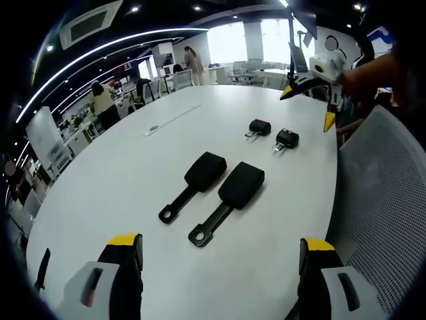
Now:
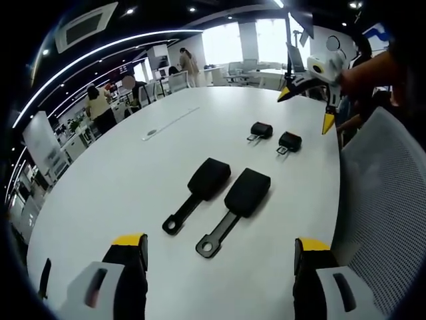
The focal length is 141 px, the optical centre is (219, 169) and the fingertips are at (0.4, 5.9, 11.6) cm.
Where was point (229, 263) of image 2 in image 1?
[221, 253]
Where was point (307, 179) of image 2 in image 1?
[303, 175]
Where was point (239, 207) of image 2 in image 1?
[233, 199]
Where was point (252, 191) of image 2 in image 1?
[246, 184]
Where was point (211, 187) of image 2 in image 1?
[207, 180]
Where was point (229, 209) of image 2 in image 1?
[222, 201]
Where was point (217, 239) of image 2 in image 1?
[209, 229]
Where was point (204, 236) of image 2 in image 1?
[197, 225]
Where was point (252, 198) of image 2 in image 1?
[245, 191]
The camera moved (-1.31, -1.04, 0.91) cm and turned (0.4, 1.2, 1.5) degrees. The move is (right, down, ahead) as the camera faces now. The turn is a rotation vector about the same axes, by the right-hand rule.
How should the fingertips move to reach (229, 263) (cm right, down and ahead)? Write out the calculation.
Match in image 1: (221, 253)
Lens distortion: too large to triangulate
Estimated depth ≈ 16.7 cm
Right of the camera ≈ 1.4 cm
Down from the camera ≈ 13.3 cm
From the fingertips = (right, down, depth) - fingertips = (1.4, 13.3, 16.7) - (0.4, 5.9, 11.6) = (1.0, 7.4, 5.1) cm
Would closing now pinch that exact spot? no
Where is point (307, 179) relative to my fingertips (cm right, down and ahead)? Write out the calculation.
Match in image 1: (303, 175)
Lens distortion: too large to triangulate
Estimated depth ≈ 24.6 cm
Right of the camera ≈ 17.9 cm
Down from the camera ≈ 2.1 cm
From the fingertips = (right, down, depth) - fingertips = (17.9, 2.1, 24.6) - (0.4, 5.9, 11.6) = (17.5, -3.8, 13.0) cm
Would closing now pinch that exact spot? no
